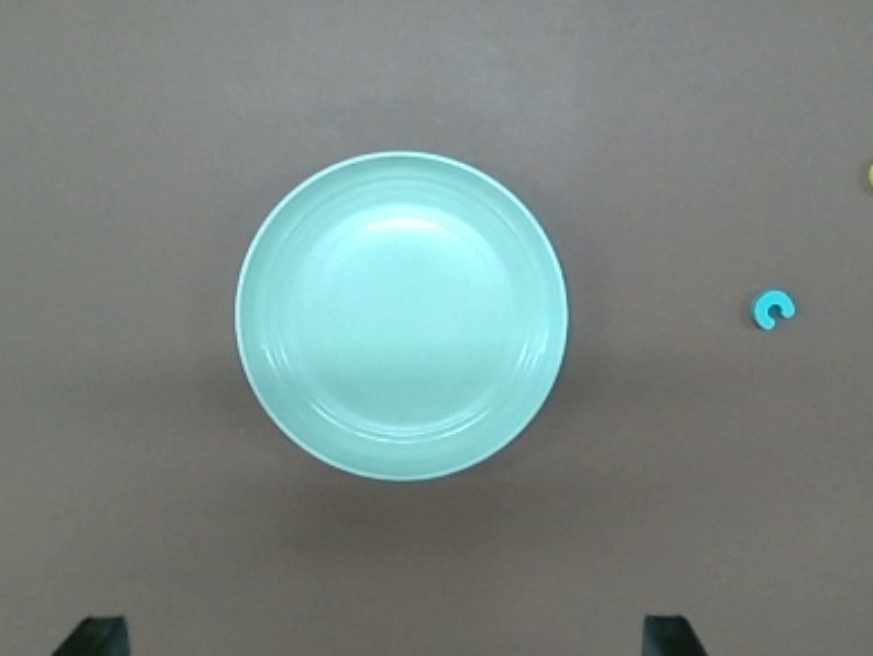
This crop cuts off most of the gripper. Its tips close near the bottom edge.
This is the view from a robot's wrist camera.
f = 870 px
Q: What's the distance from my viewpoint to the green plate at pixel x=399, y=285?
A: 535 mm.
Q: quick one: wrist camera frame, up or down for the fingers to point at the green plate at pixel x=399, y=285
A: Up.
